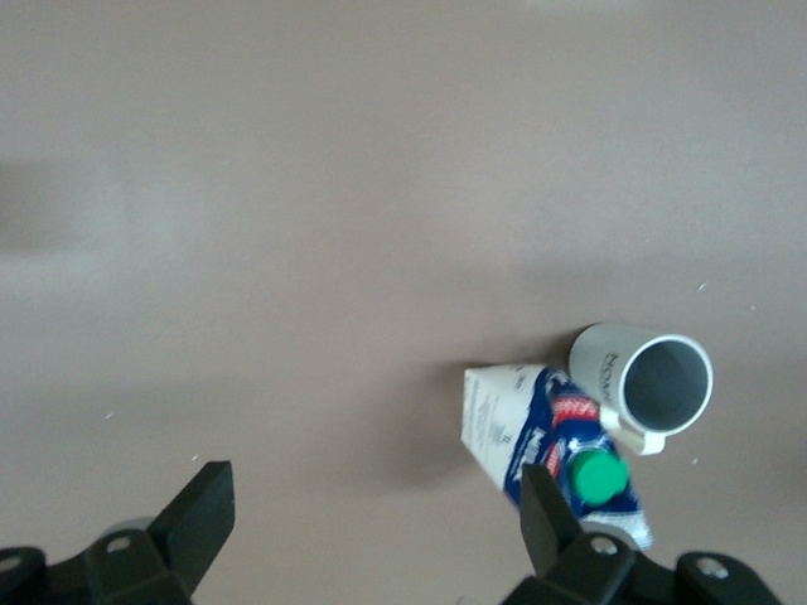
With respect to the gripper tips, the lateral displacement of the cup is 0.238 m to the right.
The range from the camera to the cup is 0.460 m.
